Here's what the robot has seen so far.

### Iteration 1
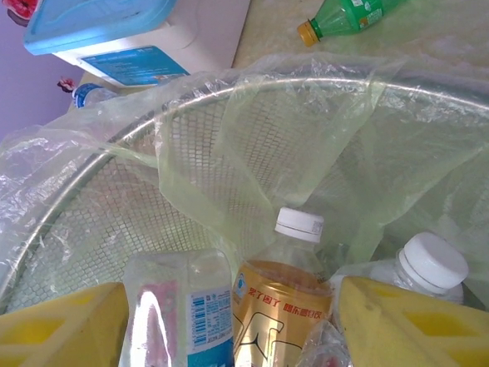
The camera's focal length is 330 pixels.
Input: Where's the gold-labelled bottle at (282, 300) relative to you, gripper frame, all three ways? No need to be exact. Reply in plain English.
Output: My fingers reach the gold-labelled bottle at (282, 300) once I move 1 inch right, 3 inches down and 3 inches forward.

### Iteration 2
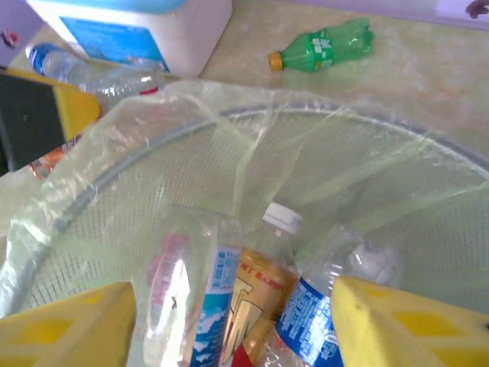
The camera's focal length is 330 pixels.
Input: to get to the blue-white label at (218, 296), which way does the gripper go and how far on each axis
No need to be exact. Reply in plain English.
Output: The three-part move needed to put the fingertips on the blue-white label at (218, 296) is 0 inches left, 3 inches down and 3 inches forward.

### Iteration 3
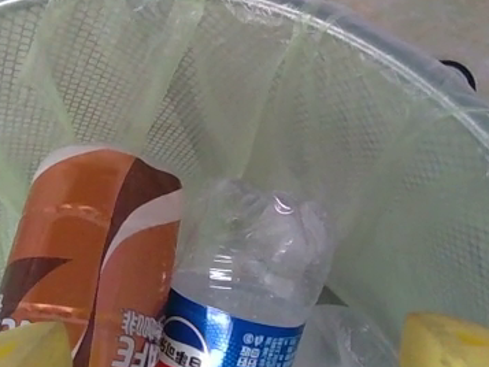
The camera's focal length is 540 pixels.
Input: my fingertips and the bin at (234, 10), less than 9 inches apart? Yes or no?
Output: Yes.
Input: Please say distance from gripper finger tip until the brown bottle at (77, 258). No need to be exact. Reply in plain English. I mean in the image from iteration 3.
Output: The straight-line distance between the gripper tips and the brown bottle at (77, 258) is 4 inches.

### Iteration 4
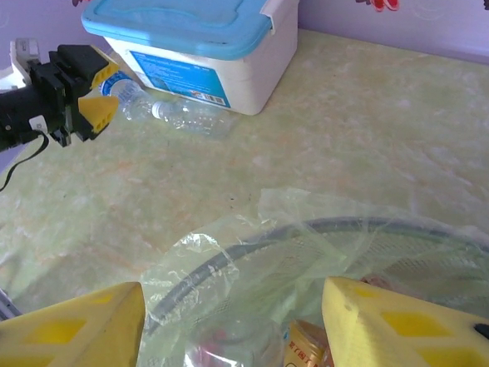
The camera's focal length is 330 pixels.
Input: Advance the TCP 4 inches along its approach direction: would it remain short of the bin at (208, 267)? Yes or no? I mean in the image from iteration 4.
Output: No.
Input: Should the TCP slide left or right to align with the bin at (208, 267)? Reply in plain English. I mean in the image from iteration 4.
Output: To line up with the bin at (208, 267), the gripper must shift left.
